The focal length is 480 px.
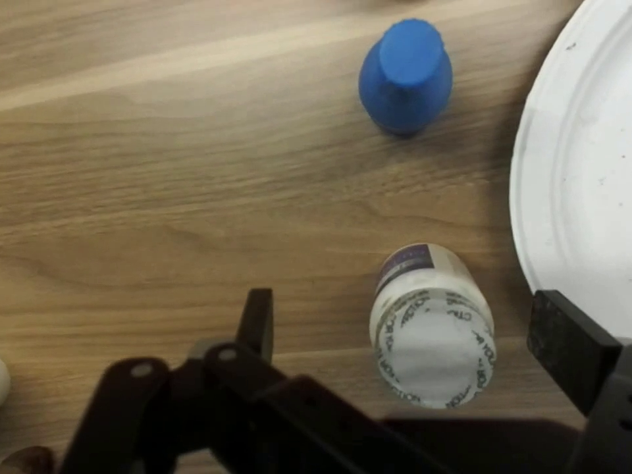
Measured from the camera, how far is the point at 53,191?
0.888 ft

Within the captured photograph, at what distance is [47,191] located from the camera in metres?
0.27

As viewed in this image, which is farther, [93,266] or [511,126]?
[93,266]

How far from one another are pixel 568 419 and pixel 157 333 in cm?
22.2

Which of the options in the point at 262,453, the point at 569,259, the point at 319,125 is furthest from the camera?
the point at 319,125

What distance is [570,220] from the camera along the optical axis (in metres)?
0.22

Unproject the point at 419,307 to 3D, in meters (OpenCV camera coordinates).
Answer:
(0.034, 0.023, 0.160)

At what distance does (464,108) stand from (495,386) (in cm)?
13.9

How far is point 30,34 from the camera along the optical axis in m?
0.26

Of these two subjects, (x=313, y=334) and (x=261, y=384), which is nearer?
(x=261, y=384)

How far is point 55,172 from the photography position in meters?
0.27

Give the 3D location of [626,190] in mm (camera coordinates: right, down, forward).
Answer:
(139, -21, 218)

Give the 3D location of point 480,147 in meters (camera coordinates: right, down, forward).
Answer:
(0.077, -0.042, 0.227)

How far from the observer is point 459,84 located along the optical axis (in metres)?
0.22

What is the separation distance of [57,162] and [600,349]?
26.8 cm

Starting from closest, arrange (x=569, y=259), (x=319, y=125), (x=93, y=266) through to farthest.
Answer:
(x=569, y=259)
(x=319, y=125)
(x=93, y=266)

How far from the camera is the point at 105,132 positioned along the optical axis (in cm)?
25.9

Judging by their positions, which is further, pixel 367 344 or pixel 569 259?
pixel 367 344

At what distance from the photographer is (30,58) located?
0.850 feet

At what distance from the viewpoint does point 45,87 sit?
0.854 ft

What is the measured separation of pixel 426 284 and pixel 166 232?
152 millimetres

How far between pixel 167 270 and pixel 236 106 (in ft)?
0.32

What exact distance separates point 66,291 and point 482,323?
23.5 centimetres
